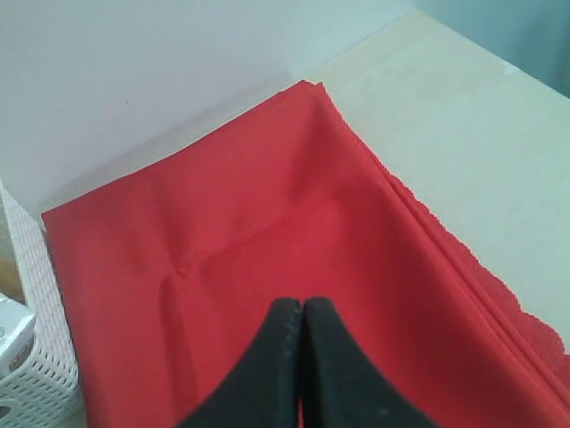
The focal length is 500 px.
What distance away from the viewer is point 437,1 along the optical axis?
590 mm

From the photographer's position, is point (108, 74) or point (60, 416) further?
point (108, 74)

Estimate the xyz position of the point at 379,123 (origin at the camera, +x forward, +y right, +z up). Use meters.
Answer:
(0.489, 0.092, 0.088)

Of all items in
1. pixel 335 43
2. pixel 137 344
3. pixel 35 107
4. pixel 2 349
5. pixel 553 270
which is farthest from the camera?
pixel 335 43

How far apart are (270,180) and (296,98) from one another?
0.099m

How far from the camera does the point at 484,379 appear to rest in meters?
0.312

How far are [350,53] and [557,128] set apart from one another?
0.233 meters

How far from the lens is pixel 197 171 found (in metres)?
0.484

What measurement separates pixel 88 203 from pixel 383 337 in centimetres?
30.4

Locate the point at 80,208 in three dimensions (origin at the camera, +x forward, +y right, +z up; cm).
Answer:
(49.0, -19.4, 0.5)

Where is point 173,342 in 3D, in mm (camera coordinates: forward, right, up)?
(401, -87, -99)

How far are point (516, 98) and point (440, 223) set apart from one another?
0.157m

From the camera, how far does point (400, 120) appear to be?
485 millimetres

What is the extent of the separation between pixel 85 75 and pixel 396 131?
286 mm

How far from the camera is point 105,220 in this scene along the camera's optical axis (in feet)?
1.565

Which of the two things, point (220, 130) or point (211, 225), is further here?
point (220, 130)

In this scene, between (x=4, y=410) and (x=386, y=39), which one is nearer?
(x=4, y=410)

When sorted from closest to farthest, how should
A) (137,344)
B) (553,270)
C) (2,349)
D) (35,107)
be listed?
(2,349) < (553,270) < (137,344) < (35,107)

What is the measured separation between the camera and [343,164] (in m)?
0.447

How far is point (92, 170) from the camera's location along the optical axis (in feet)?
1.711

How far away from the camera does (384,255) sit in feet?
1.277

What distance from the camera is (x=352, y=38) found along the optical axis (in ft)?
1.854

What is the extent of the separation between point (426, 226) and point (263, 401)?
0.335 metres
